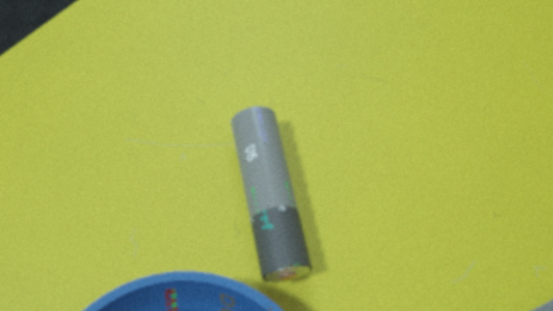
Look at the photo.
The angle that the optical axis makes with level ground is 62 deg.
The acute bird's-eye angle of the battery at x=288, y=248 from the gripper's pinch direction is 78 deg.
